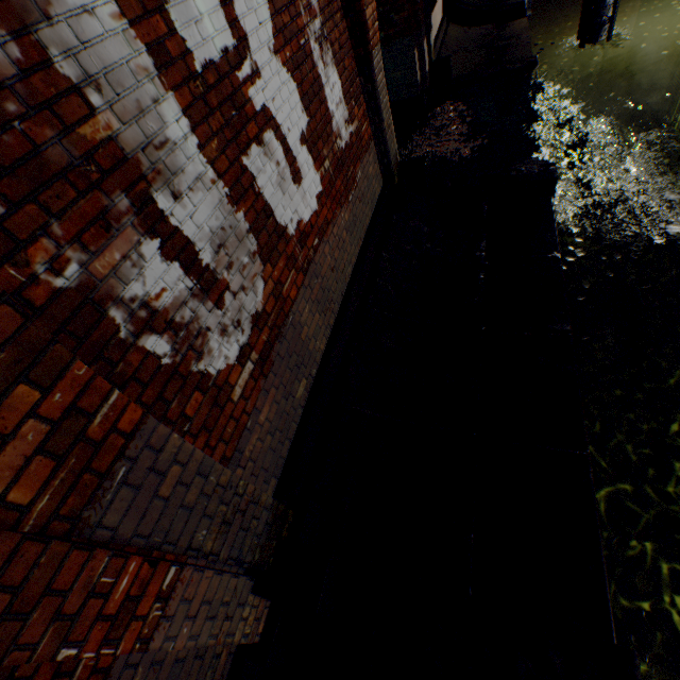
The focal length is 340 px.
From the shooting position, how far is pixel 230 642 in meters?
2.12

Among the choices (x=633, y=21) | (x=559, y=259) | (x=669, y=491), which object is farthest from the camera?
(x=633, y=21)

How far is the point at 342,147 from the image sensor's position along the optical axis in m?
3.76

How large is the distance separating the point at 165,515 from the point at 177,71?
223 centimetres

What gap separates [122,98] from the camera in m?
1.53

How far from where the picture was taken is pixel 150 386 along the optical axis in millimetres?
1687

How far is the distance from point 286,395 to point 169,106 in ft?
6.66

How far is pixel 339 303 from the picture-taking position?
3.78m

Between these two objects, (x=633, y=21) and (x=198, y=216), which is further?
(x=633, y=21)

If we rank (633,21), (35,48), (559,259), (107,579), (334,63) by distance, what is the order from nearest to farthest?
(35,48) < (107,579) < (334,63) < (559,259) < (633,21)

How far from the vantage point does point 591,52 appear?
10.4 metres

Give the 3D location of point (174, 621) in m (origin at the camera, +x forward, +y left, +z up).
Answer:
(1.73, 0.84, -1.43)

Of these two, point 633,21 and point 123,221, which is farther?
point 633,21

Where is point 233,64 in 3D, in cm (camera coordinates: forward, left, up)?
(216, 68, 175)

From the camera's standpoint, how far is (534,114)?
22.6 ft

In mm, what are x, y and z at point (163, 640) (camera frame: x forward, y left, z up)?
(1673, 870, -1477)

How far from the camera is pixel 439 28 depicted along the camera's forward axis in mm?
9562

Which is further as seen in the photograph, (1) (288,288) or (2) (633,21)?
(2) (633,21)

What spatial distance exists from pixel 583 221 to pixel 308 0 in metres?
11.7

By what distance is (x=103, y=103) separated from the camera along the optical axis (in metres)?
1.45

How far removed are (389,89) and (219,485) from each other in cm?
938

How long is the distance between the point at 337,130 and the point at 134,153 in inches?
103

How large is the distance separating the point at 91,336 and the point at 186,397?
1.97ft
